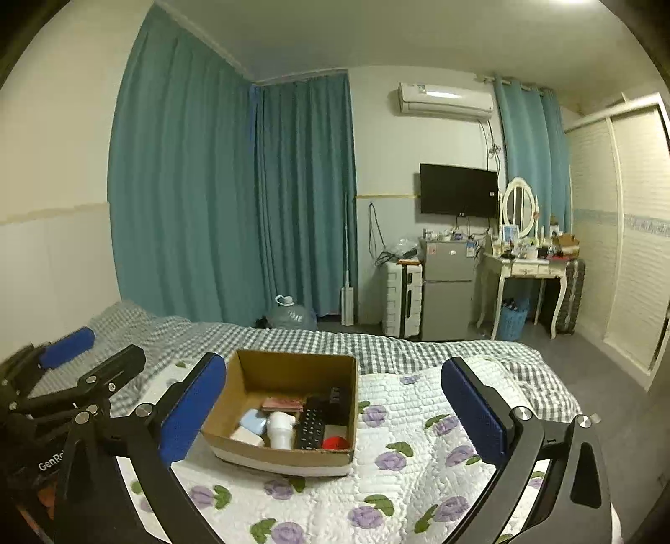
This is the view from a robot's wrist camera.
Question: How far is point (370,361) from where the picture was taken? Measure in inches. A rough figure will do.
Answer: Looks like 19 inches.

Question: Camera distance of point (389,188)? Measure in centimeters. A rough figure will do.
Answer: I'd estimate 185 centimeters.

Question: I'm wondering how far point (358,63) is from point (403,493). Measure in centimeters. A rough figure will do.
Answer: About 246 centimeters apart.

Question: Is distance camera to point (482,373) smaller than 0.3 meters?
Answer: No.

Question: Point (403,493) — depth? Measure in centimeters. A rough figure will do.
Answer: It's about 24 centimeters away.

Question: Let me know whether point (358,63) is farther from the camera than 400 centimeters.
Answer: No.

